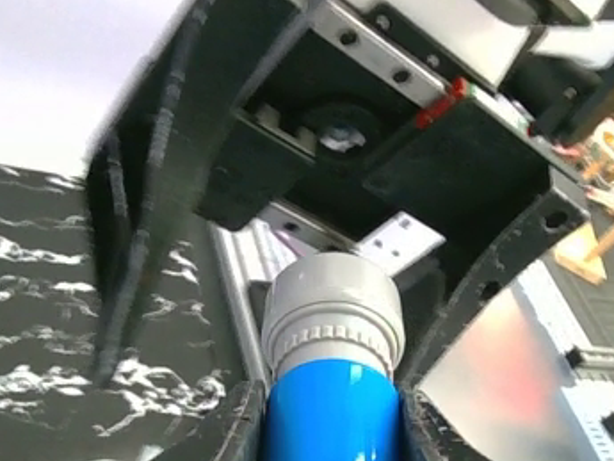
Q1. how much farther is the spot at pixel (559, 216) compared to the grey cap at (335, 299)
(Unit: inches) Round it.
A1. 3 inches farther.

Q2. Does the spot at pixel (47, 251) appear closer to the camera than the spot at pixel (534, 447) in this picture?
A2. yes

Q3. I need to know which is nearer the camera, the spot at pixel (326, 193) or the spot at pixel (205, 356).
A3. The spot at pixel (326, 193) is nearer the lens.

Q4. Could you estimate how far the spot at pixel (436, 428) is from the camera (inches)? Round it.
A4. I'd estimate 4 inches.

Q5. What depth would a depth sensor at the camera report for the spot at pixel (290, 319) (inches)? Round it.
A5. Approximately 6 inches.

